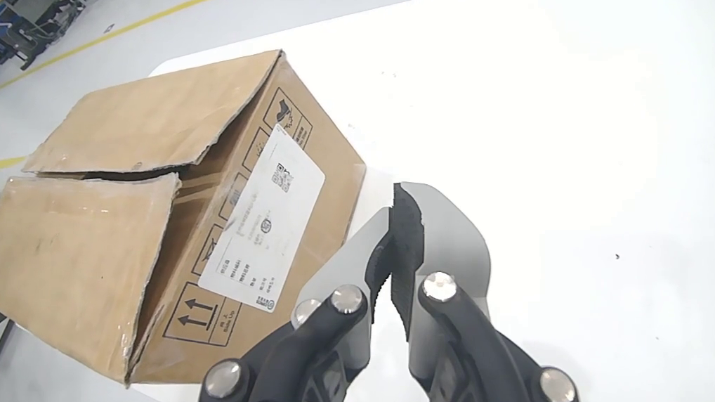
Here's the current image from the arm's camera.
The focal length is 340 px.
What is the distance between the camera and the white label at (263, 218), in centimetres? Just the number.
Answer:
25.2
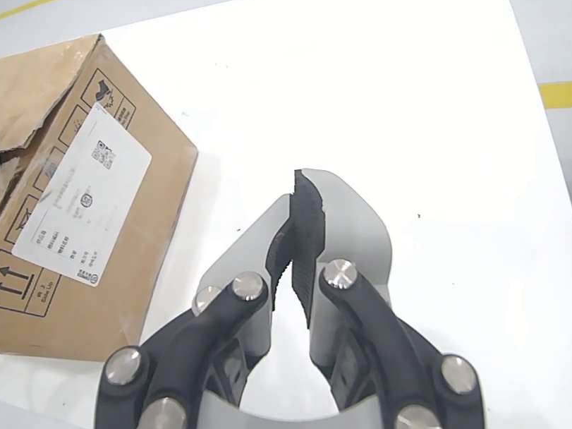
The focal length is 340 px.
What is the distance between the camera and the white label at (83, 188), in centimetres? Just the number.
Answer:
25.9
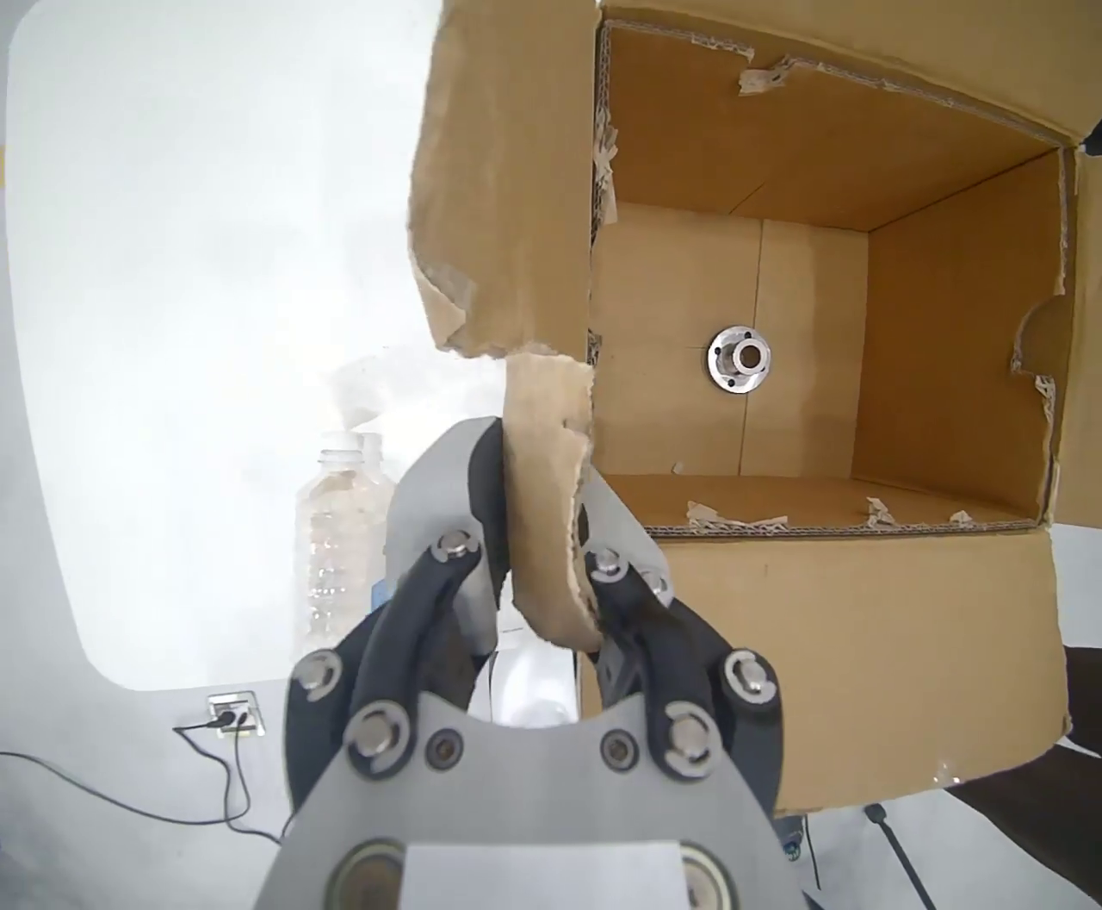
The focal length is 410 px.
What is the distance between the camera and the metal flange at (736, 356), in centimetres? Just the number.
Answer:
33.5
